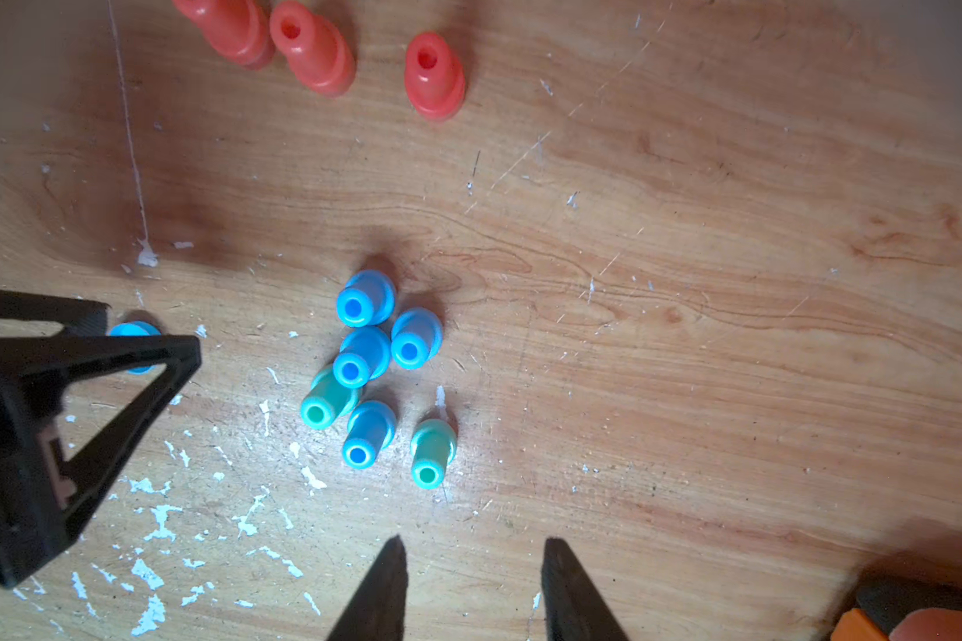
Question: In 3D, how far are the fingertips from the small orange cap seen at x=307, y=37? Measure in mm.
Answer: Distance is 178 mm.

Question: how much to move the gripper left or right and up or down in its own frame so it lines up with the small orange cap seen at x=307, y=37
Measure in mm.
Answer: It's 65 mm left and 117 mm up.

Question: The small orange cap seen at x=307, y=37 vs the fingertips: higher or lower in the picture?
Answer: The small orange cap seen at x=307, y=37 is higher in the picture.

